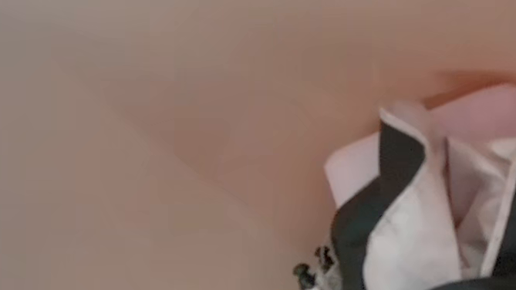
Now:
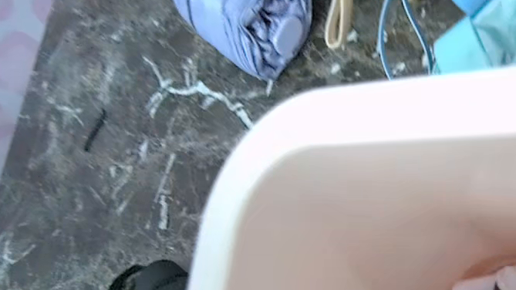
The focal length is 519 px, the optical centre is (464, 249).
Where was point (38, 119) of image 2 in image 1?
out of view
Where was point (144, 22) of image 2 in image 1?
out of view
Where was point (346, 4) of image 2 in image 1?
out of view
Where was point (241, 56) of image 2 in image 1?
out of view
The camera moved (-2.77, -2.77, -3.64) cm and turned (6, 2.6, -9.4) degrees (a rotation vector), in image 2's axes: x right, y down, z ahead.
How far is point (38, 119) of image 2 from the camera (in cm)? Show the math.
Match in image 1: out of view, so can't triangulate
Depth by eye ≈ 49.3 cm
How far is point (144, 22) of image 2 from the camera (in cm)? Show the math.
Match in image 1: out of view, so can't triangulate
Depth by eye ≈ 43.1 cm
